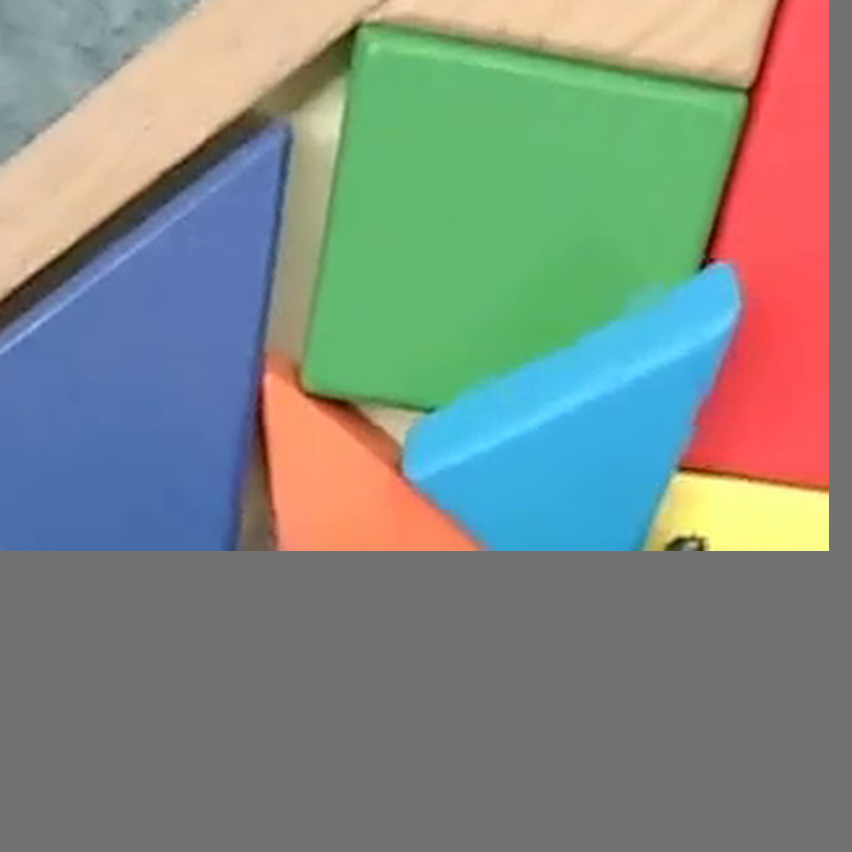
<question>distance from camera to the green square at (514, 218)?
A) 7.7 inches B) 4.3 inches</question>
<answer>B</answer>
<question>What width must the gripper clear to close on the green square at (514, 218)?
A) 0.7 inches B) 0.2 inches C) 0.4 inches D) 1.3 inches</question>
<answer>D</answer>
